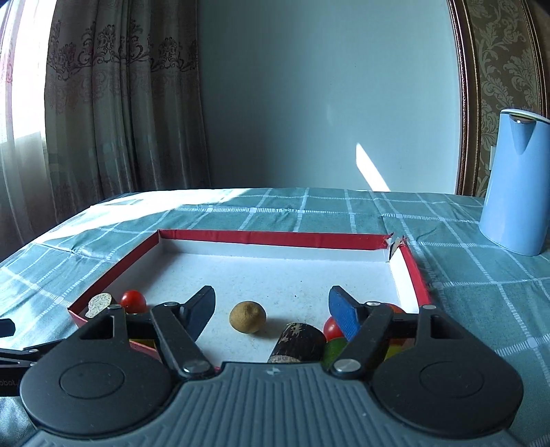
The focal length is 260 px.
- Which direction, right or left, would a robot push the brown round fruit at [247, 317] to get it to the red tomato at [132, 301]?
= left
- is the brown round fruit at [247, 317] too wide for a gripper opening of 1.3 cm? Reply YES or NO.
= YES
